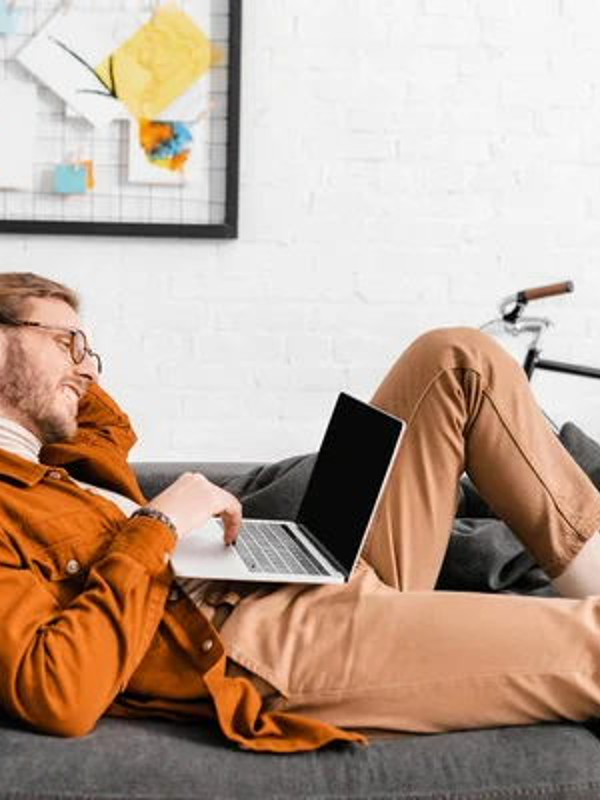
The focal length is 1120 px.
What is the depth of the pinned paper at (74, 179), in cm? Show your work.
Edges: (53, 177), (94, 177)
True size ≈ 11.2 cm
Size in the image = 94 − 53 = 41 px
Depth = focal length × true size / size in the image = 1120 × 11.2 / 41 = 306.0 cm
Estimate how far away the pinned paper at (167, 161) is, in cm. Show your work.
Edges: (126, 154), (200, 154)
True size ≈ 19.9 cm
Size in the image = 200 − 126 = 74 px
Depth = focal length × true size / size in the image = 1120 × 19.9 / 74 = 301.2 cm
